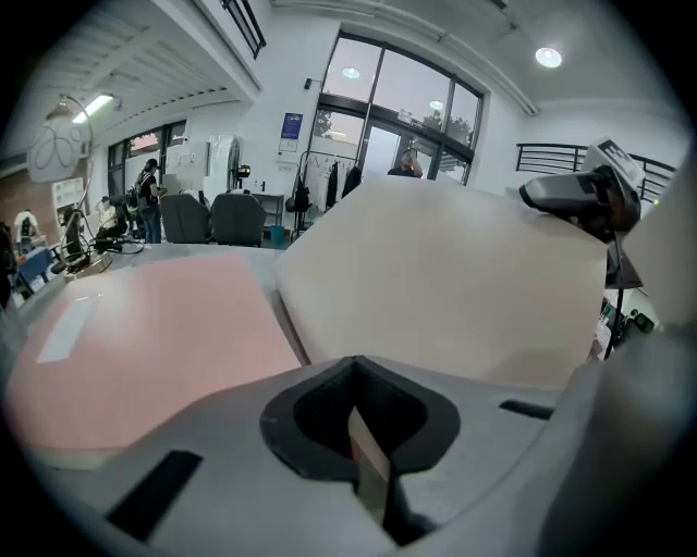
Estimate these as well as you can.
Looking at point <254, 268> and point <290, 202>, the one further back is point <290, 202>.
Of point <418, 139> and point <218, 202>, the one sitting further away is point <418, 139>.
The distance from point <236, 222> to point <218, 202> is 20cm.
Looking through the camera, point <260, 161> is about 221cm away.
